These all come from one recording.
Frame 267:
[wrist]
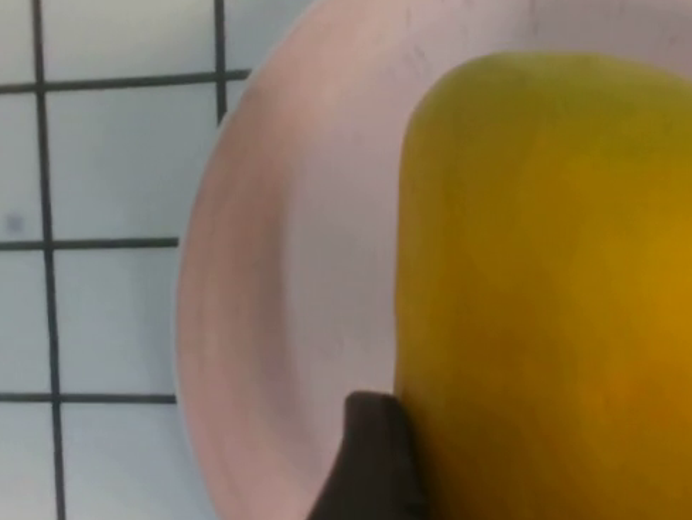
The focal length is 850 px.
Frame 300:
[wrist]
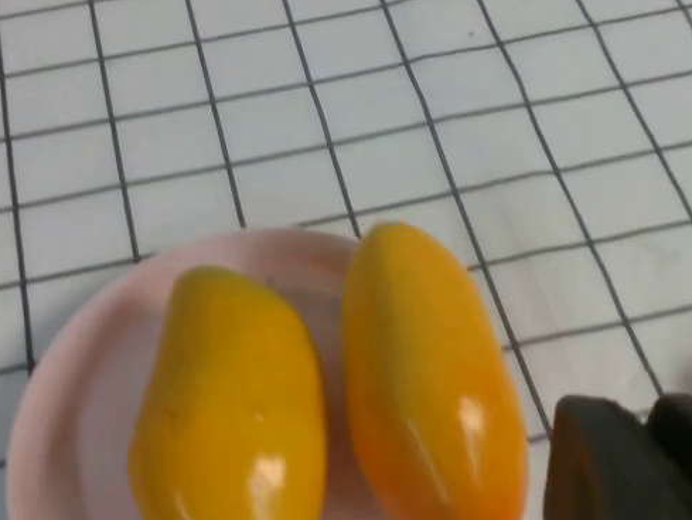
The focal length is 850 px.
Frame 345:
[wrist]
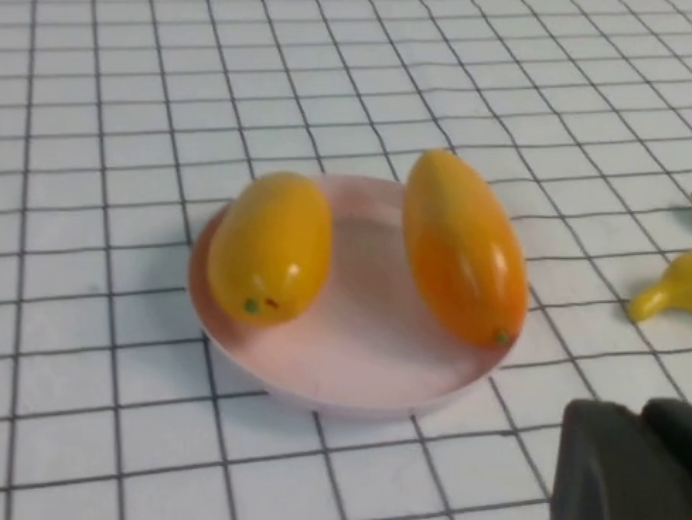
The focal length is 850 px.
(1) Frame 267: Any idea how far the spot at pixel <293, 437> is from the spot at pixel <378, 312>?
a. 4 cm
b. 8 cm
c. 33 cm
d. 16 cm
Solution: a. 4 cm
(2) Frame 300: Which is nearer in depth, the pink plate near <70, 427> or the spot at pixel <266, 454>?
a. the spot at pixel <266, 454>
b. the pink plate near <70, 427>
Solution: a. the spot at pixel <266, 454>
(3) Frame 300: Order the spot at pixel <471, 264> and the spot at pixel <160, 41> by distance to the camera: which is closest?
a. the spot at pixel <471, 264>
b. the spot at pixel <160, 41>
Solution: a. the spot at pixel <471, 264>
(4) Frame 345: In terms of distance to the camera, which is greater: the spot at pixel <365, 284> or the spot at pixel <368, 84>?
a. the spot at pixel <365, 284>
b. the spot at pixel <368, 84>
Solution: b. the spot at pixel <368, 84>
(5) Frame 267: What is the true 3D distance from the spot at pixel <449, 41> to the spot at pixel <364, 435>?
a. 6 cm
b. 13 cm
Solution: b. 13 cm
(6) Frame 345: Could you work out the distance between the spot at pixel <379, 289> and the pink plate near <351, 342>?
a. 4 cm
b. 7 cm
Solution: a. 4 cm
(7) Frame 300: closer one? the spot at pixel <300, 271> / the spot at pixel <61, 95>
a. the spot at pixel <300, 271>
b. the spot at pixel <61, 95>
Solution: a. the spot at pixel <300, 271>
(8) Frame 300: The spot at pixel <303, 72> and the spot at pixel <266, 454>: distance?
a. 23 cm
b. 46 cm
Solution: a. 23 cm
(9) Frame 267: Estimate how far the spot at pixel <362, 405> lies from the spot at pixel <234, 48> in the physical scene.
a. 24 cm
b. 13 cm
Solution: b. 13 cm
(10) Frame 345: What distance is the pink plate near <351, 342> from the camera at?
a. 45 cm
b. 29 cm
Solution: a. 45 cm
